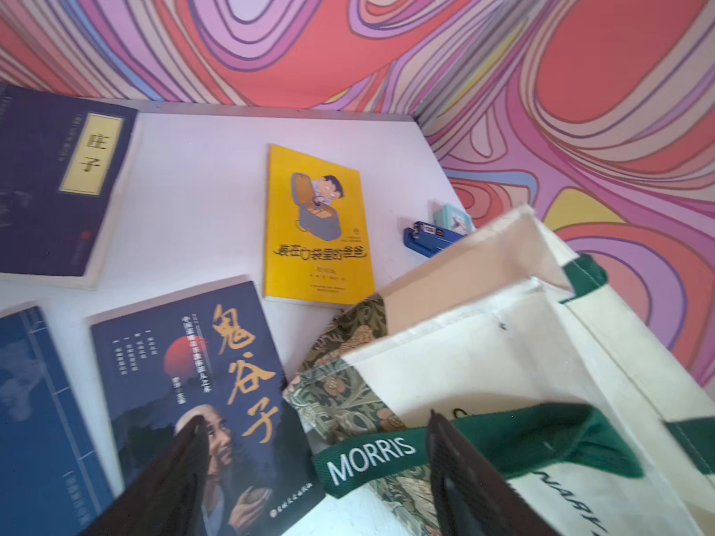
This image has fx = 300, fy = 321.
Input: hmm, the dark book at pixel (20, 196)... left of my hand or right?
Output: Going by the photo, left.
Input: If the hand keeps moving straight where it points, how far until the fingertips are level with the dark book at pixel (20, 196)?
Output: About 193 millimetres.
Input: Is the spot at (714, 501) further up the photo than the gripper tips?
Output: No.
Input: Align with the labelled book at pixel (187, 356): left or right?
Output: It's left for the labelled book at pixel (187, 356).
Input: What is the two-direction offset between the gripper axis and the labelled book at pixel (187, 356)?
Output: It's 120 millimetres left and 112 millimetres down in the gripper's frame.
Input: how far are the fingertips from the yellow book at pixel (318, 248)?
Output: Estimated at 296 millimetres.
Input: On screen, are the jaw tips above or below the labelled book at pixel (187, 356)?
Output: The jaw tips appear below the labelled book at pixel (187, 356) in the photo.
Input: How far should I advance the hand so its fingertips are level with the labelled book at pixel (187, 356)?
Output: About 153 millimetres.
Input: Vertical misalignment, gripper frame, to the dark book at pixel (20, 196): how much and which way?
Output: I'd say 20 millimetres up.
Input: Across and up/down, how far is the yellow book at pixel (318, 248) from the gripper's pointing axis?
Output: The in-plane displacement from the gripper axis to the yellow book at pixel (318, 248) amounts to 5 millimetres right and 69 millimetres down.
